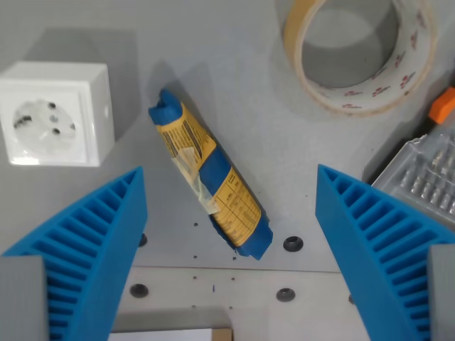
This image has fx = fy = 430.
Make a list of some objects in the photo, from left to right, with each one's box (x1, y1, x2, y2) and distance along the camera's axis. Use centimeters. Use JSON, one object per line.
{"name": "white power socket", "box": [0, 62, 114, 166], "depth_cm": 29.4}
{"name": "blue and yellow wrapper", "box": [149, 90, 273, 259], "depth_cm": 33.6}
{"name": "masking tape roll", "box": [284, 0, 437, 116], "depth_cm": 28.3}

